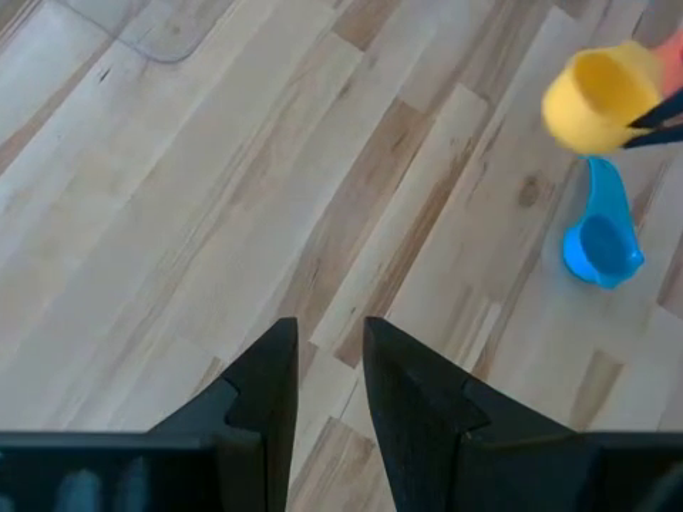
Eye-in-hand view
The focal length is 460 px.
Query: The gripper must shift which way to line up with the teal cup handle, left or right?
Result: right
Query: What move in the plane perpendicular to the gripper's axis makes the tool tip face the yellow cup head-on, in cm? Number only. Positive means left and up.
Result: [-21.9, +5.9]
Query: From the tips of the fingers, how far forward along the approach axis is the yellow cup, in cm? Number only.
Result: 26.3
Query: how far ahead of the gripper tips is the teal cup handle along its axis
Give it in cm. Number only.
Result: 28.7
